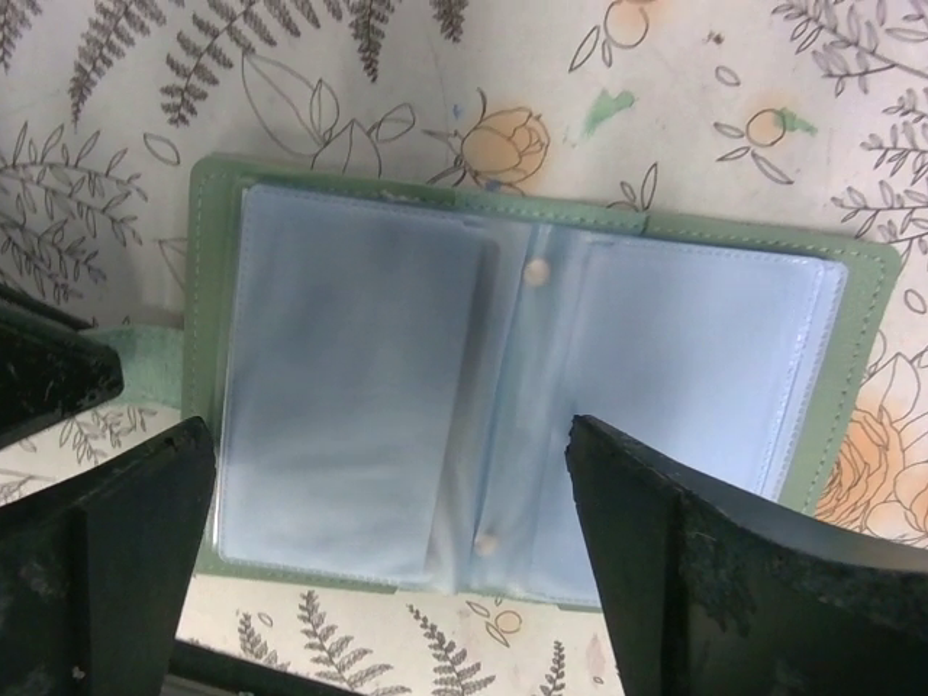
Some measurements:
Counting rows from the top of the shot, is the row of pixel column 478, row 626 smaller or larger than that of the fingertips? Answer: The row number is larger for pixel column 478, row 626.
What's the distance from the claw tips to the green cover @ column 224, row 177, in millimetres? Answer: Distance from the claw tips to the green cover @ column 224, row 177 is estimated at 70 mm.
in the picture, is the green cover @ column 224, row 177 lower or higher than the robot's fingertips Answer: In the picture, the green cover @ column 224, row 177 appears higher than the robot's fingertips.
